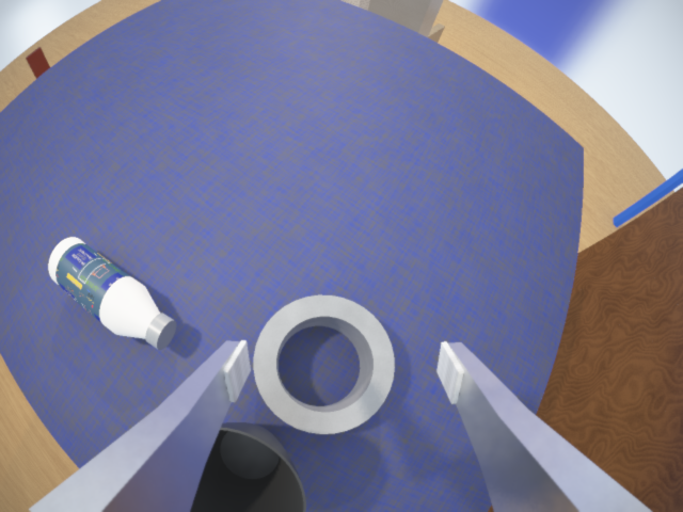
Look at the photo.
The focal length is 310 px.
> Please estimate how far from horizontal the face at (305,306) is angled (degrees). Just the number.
0
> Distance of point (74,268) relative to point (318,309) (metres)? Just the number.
0.231
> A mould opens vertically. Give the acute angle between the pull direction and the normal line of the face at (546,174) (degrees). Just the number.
0
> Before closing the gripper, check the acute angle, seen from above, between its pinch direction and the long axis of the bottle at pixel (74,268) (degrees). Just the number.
23
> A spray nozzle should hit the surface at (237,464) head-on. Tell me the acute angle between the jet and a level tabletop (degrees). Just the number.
90
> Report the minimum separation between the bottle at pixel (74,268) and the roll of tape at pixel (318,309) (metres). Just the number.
0.078
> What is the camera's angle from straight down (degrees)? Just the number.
24
